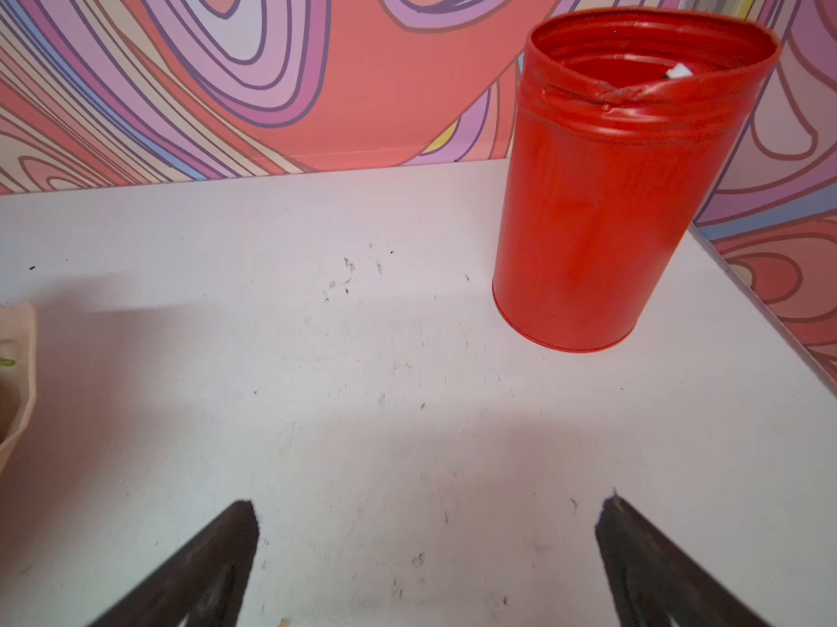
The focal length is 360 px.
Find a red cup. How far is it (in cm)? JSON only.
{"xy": [625, 138], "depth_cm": 14.3}
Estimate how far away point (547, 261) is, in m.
0.201
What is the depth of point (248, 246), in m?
0.326
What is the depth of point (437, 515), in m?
0.181
